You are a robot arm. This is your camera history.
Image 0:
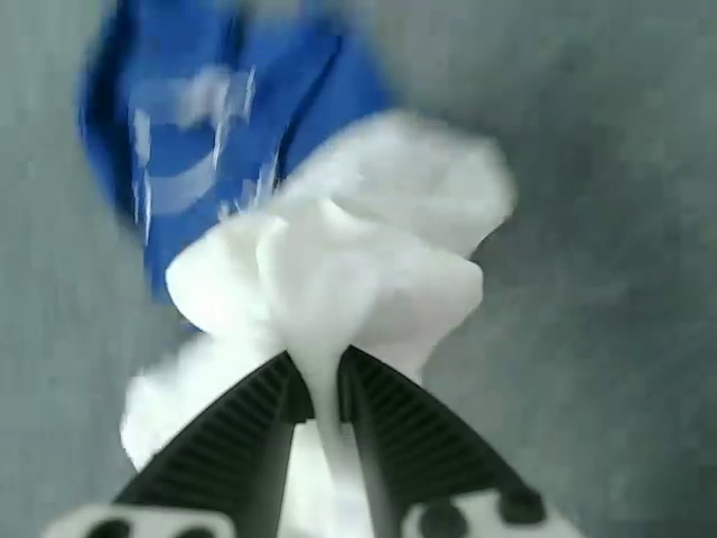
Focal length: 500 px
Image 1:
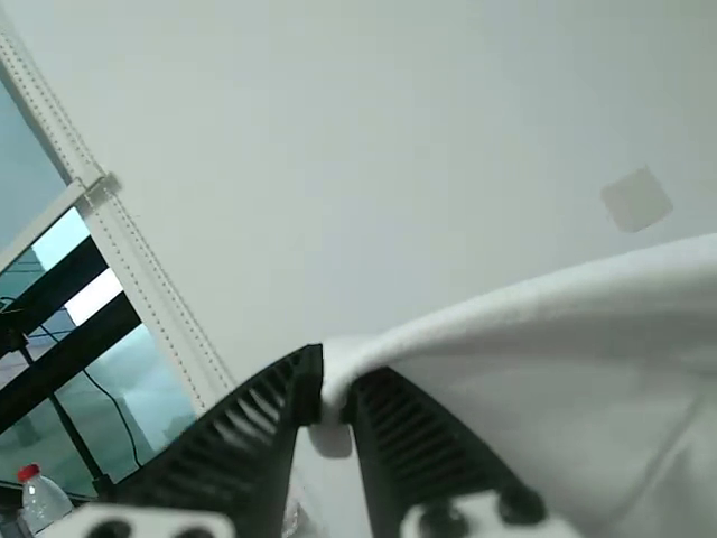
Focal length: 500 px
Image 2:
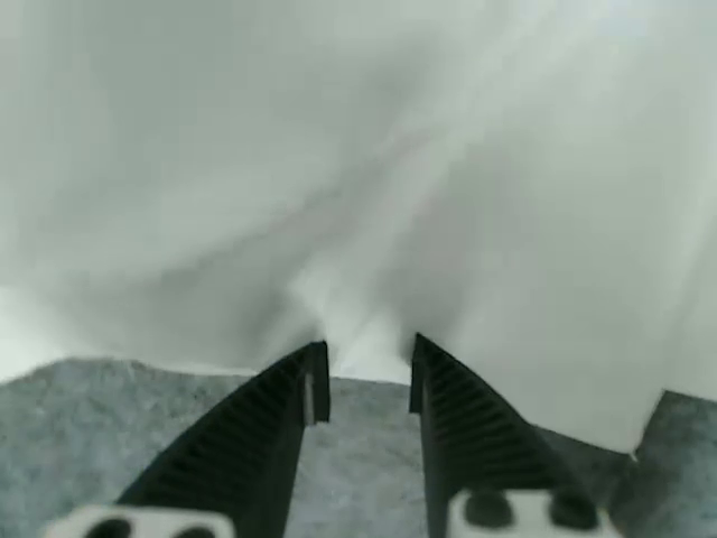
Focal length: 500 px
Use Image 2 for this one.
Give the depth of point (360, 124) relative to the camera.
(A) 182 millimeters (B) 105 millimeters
(B) 105 millimeters
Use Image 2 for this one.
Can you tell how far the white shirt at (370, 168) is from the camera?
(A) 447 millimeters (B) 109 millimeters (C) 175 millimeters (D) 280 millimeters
(B) 109 millimeters
